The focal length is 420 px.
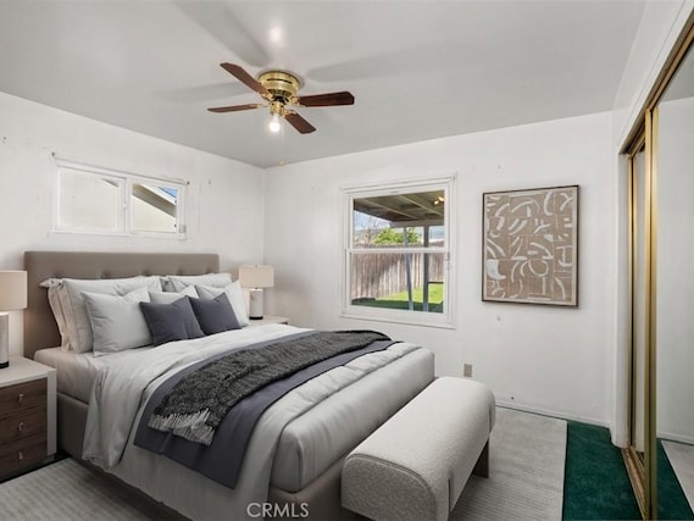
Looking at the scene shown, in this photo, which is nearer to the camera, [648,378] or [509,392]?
[648,378]

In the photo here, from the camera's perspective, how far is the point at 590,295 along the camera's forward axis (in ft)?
10.7

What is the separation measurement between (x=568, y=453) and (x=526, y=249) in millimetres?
1538

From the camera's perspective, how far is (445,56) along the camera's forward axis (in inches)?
95.1

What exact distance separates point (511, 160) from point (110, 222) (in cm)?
355

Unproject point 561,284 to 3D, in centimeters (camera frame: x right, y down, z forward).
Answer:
(172, 19, 334)

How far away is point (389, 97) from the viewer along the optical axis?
2.98m

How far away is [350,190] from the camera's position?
14.8 ft

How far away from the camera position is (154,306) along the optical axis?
2996 mm

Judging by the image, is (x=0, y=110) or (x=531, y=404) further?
(x=531, y=404)

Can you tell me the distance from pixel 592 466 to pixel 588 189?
2.00 meters

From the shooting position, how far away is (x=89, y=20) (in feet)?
6.84

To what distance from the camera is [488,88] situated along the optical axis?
284cm

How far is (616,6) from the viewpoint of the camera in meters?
1.94

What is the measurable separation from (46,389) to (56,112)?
6.85 ft

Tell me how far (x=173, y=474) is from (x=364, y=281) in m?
2.85

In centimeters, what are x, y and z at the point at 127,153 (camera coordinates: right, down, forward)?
(-196, -96, 374)

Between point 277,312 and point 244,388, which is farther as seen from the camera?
point 277,312

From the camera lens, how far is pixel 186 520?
205 cm

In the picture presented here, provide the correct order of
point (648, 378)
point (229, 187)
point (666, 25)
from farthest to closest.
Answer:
point (229, 187) → point (648, 378) → point (666, 25)

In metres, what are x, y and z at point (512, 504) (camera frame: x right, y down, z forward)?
(0.89, 1.30, 2.23)

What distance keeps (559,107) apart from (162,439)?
3.40 meters

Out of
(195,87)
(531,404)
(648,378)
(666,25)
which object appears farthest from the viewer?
(531,404)
